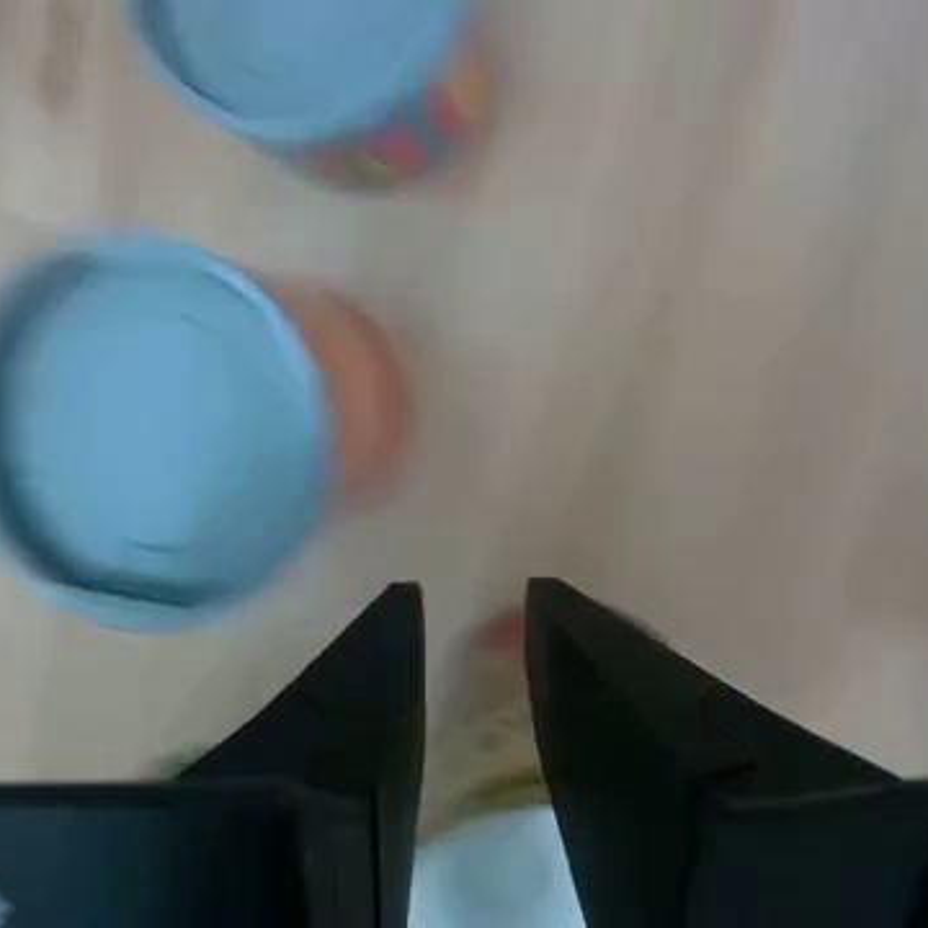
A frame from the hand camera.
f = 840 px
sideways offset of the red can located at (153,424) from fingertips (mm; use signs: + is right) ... -50
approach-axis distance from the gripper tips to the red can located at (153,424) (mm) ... 37
